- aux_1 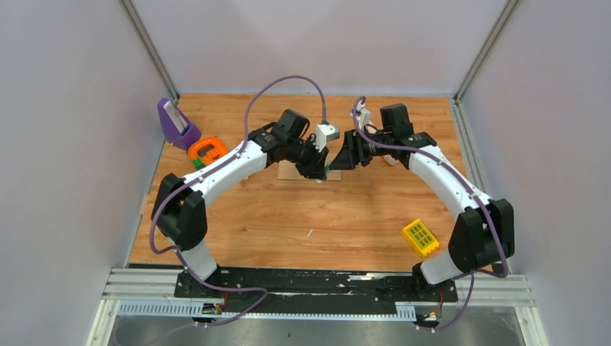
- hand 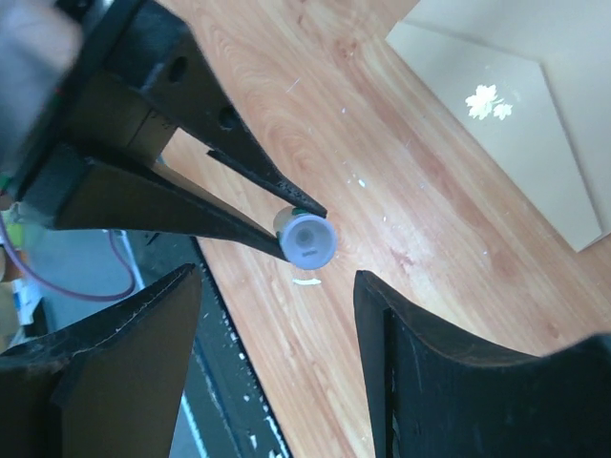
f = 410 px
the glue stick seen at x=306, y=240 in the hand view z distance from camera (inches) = 5.7
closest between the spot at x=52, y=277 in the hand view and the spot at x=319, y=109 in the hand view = spot at x=319, y=109 in the hand view
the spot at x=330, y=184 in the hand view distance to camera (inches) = 14.8
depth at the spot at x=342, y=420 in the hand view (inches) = 14.1
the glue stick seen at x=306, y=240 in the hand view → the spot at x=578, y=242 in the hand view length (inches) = 7.9
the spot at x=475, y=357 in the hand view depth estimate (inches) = 2.6
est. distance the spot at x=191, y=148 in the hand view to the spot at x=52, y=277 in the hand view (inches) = 18.4
